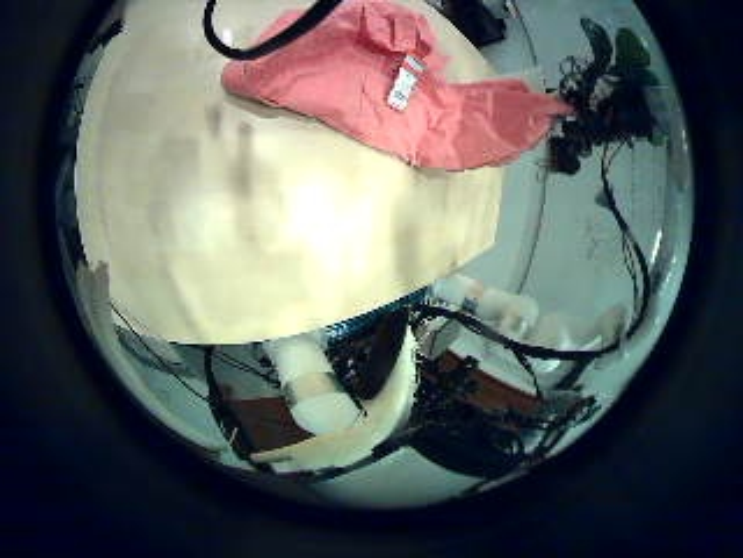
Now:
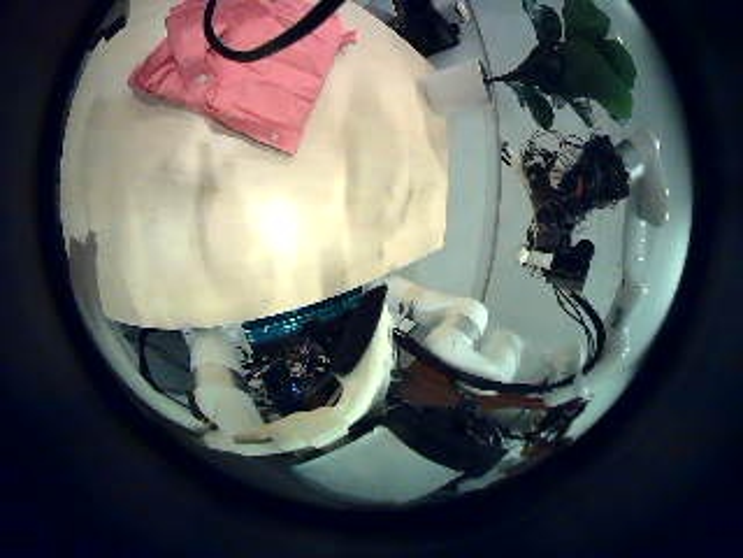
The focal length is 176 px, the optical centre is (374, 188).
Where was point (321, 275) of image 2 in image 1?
[405, 275]
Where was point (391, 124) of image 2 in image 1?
hidden
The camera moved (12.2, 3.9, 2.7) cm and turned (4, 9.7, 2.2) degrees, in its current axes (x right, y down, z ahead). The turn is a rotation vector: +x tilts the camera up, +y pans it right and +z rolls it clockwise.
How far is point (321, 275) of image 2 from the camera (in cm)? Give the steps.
Match in image 1: (405, 275)
Lens distortion: too large to triangulate
Depth by eye ≈ 32.7 cm
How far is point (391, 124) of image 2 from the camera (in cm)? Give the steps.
Match in image 1: hidden, so can't triangulate
Depth by eye ≈ 45.5 cm
